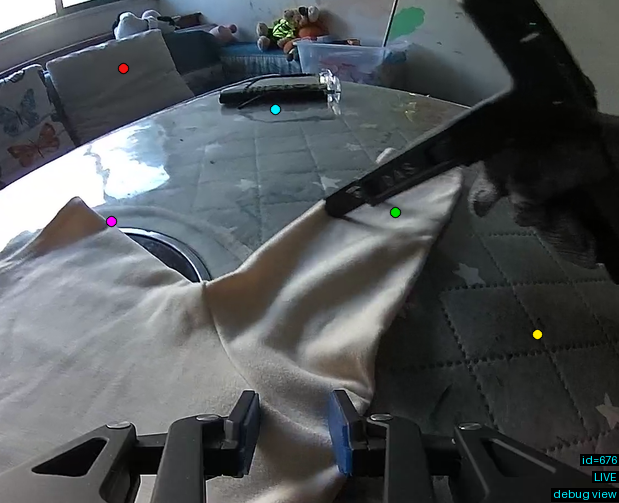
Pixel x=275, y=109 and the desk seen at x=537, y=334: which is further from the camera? pixel x=275, y=109
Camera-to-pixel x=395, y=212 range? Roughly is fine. 277 mm
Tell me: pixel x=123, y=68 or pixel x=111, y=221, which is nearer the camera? pixel x=111, y=221
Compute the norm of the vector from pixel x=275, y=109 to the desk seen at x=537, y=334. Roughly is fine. 450 mm
